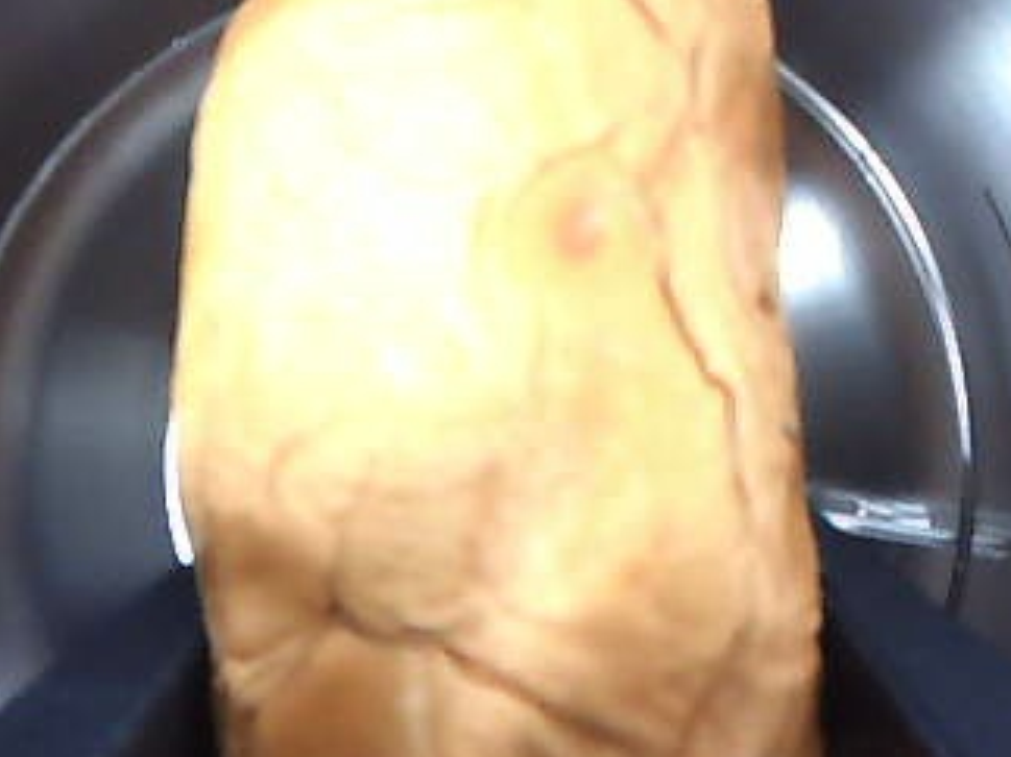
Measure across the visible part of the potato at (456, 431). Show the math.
True span ≈ 4.3 cm
Edges: (174, 454), (795, 405)
Span in the image = √((795 - 174)² + (454 - 405)²) = 623 px
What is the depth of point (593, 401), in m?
0.09
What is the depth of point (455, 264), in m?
0.09
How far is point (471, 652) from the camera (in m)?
0.09
